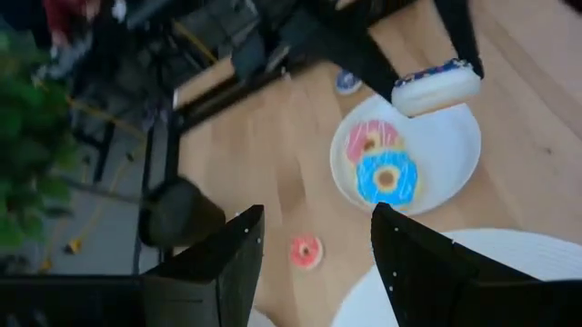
need to line the fingers up with the larger blue donut located at (x=388, y=178), which way, left or right? Return JSON. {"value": "right"}
The larger blue donut located at (x=388, y=178): still ahead of the fingertips after they advance 30 centimeters in the direction they face? Return JSON. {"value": false}
